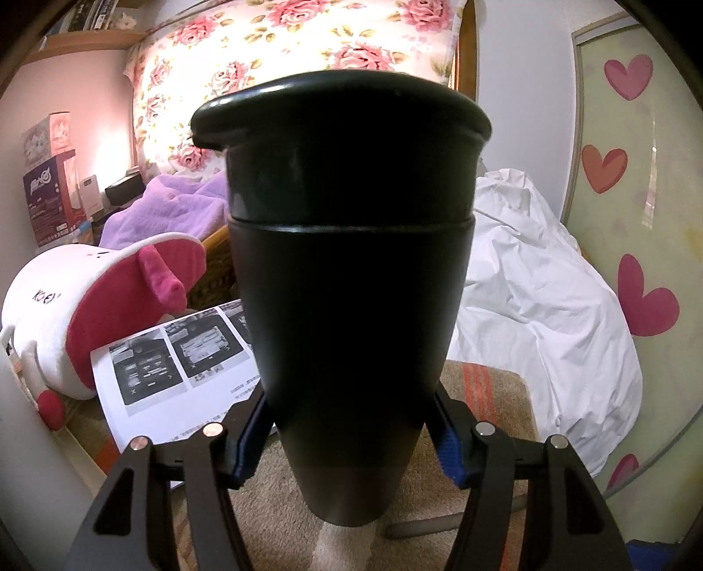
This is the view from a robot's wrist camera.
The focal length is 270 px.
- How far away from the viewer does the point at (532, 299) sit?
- 41.3 centimeters
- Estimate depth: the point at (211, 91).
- 69.0 centimeters
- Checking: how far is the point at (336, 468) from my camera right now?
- 8.6 centimeters
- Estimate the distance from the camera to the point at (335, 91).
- 3.4 centimeters
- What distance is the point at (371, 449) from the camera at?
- 7.9 centimeters
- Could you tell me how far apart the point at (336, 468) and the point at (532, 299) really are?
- 48.1 centimeters
